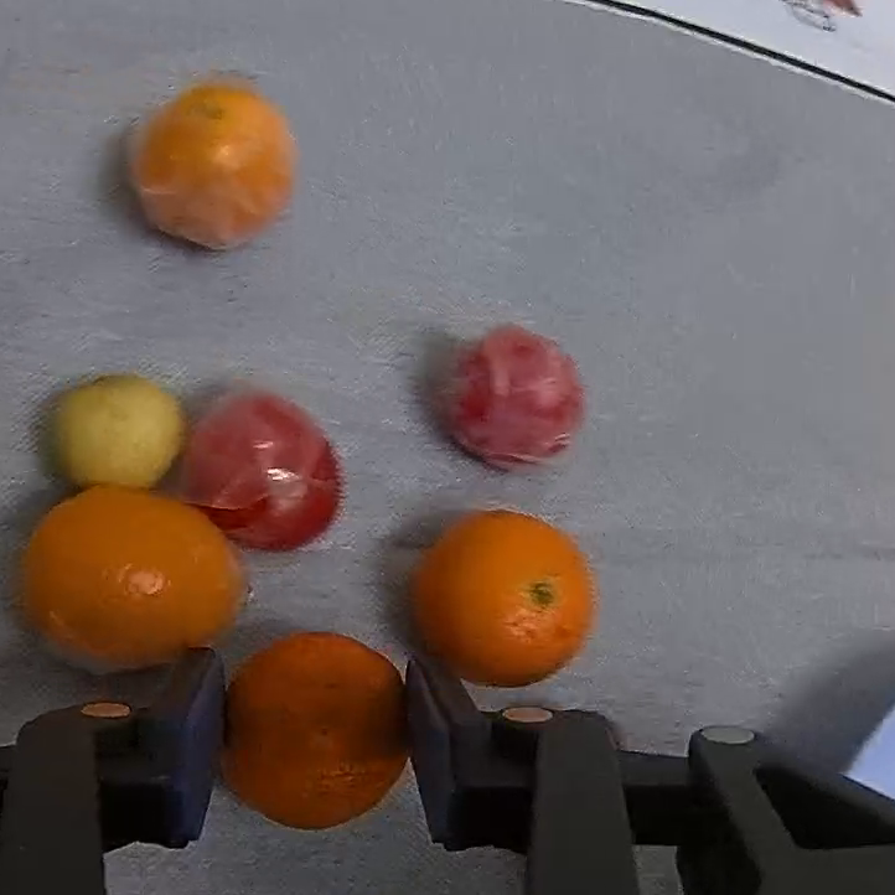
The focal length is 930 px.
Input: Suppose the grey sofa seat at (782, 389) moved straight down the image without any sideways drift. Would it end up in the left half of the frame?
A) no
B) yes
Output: A
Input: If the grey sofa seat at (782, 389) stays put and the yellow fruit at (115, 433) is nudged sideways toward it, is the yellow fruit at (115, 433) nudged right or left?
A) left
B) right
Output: B
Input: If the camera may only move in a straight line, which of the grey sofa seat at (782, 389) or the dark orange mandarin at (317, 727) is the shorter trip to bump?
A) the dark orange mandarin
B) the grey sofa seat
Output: A
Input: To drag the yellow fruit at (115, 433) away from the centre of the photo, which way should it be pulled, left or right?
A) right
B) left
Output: B
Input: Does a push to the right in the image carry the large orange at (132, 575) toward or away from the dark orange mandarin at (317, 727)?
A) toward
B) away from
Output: A
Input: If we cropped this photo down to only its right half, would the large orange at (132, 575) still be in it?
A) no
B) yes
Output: A
